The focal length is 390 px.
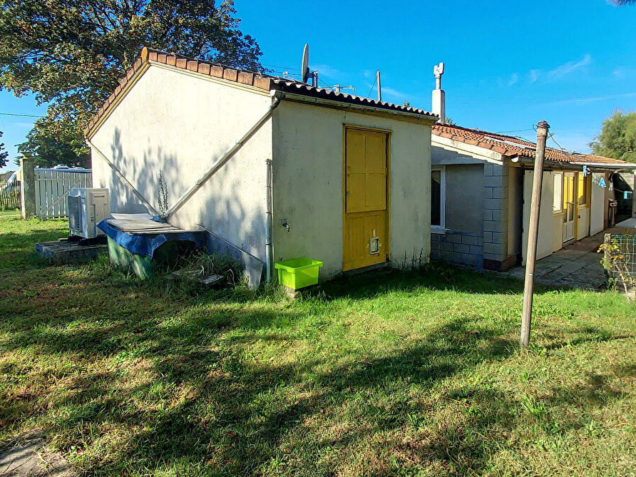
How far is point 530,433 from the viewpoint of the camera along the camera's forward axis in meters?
2.63

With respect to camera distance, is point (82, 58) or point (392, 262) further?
point (82, 58)

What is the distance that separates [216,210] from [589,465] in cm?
569

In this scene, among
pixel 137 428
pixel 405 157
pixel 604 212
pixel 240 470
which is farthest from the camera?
pixel 604 212

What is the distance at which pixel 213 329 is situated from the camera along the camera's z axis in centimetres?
462

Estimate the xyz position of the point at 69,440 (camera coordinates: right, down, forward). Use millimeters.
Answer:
(-1613, 1295, 2799)

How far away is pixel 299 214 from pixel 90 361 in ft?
10.3

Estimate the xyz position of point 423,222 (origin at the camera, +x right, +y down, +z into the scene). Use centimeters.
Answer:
(216, -37, 772)

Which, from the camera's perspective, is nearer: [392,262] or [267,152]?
[267,152]

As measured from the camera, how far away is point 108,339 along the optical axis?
4.38 meters

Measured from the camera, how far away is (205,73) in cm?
627

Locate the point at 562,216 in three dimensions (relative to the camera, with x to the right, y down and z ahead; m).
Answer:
(6.96, -0.68, 10.51)

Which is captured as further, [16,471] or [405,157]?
[405,157]

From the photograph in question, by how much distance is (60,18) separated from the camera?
15.4 meters

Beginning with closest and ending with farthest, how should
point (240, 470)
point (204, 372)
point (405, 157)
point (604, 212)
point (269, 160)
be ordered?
point (240, 470) < point (204, 372) < point (269, 160) < point (405, 157) < point (604, 212)

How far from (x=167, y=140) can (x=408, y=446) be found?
700 cm

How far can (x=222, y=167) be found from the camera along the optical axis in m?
6.36

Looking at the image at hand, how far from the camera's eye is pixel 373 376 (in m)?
3.48

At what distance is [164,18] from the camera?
54.5ft

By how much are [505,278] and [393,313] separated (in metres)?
3.71

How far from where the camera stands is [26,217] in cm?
1460

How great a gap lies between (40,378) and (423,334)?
143 inches

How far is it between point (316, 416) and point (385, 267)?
14.8 ft
